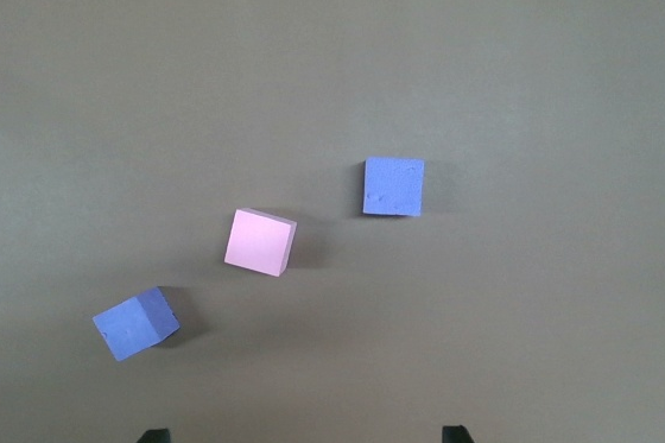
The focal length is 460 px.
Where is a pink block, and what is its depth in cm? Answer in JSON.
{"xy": [260, 240], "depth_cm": 49.5}
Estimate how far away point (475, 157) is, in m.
0.533
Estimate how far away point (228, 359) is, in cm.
58.0
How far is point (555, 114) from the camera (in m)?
0.523
